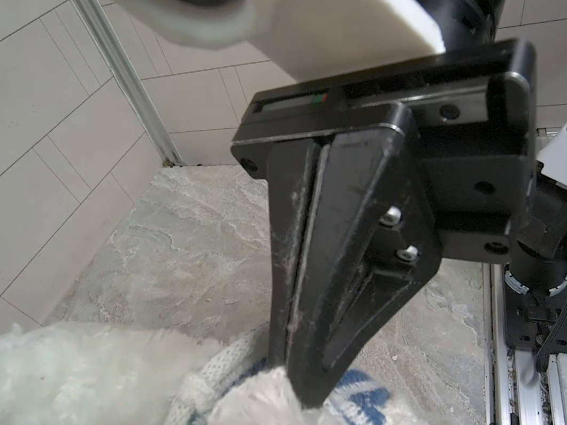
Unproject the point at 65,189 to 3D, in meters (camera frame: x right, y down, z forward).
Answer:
(-0.414, -0.034, 0.730)

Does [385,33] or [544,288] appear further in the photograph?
[544,288]

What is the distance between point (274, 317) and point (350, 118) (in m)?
0.061

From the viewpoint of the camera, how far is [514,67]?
0.091 meters

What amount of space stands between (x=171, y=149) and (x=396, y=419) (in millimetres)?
918

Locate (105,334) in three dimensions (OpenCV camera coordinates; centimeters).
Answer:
(-8.4, 5.5, 17.0)

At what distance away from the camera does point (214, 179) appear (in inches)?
32.31

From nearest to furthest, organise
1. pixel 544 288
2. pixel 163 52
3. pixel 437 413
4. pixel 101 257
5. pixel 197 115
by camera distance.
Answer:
pixel 437 413 < pixel 544 288 < pixel 101 257 < pixel 163 52 < pixel 197 115

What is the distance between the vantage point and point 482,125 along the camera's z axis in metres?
0.105

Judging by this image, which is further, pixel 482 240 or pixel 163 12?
pixel 482 240

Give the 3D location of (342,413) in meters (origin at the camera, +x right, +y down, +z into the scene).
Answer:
(0.019, 0.060, 0.105)

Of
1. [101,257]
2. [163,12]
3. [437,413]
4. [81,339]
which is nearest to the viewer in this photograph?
[163,12]

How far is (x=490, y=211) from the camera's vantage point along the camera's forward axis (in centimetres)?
12.1

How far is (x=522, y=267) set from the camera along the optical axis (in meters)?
0.406

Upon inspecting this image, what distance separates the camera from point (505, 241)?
0.388 feet

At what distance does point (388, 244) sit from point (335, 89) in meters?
0.052

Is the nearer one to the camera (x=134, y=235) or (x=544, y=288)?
(x=544, y=288)

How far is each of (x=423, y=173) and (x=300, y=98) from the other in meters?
0.050

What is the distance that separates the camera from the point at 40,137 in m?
0.697

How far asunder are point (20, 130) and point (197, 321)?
43.7cm

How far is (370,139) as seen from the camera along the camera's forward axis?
4.05 inches

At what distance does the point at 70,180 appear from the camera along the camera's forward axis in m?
0.742

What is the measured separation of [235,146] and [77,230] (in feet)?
2.354
